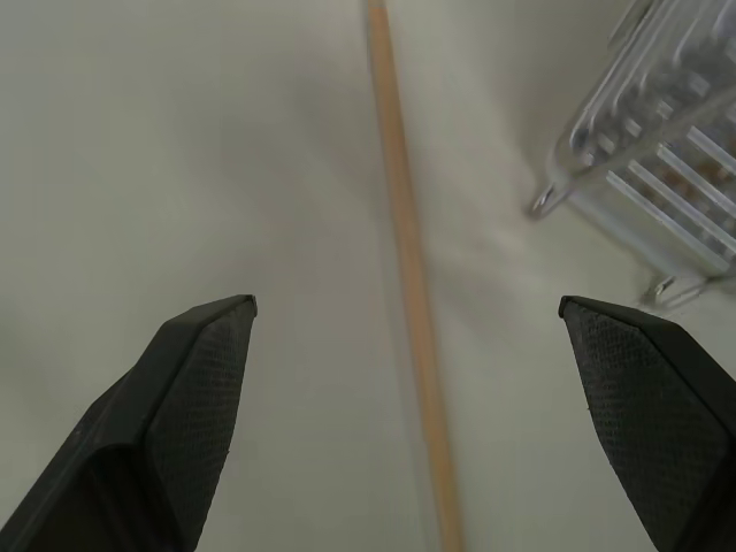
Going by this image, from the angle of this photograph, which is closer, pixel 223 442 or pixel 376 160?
pixel 223 442

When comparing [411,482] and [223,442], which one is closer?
[223,442]

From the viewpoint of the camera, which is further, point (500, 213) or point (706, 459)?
point (500, 213)

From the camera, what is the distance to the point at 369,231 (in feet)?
0.497

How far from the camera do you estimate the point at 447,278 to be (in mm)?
152

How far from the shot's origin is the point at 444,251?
153 millimetres

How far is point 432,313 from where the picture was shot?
0.150 meters

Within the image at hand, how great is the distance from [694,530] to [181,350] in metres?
0.075

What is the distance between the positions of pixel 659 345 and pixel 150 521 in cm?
7.8

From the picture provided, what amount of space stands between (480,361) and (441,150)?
73mm

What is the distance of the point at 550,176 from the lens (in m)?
0.161

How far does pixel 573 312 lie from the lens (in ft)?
0.325

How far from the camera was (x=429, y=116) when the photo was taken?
160 mm

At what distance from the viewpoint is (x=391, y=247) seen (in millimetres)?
152

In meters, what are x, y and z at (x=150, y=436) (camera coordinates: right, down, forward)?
(-0.027, 0.020, 0.058)

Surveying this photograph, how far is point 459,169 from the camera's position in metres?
0.158

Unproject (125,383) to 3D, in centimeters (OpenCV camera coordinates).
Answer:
(-3.3, 1.5, 6.4)

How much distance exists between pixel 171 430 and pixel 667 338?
75 mm

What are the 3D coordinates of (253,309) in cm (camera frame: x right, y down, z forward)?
(-2.5, 0.8, 10.2)

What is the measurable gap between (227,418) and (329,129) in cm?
10.5
